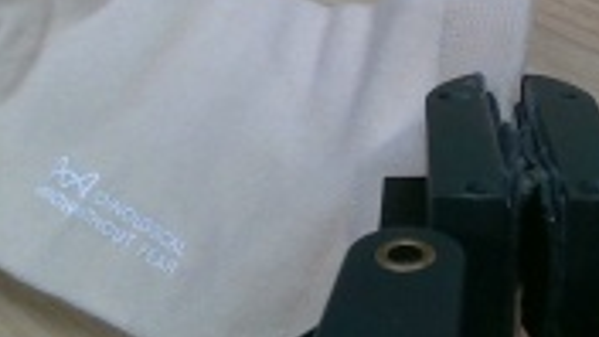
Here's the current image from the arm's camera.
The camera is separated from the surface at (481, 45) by 11.8 centimetres.
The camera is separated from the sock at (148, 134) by 17.1 centimetres.
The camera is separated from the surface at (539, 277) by 7.9 centimetres.
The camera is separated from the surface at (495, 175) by 7.9 centimetres.
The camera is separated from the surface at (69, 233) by 16.4 centimetres.
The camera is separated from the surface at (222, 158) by 15.5 centimetres.
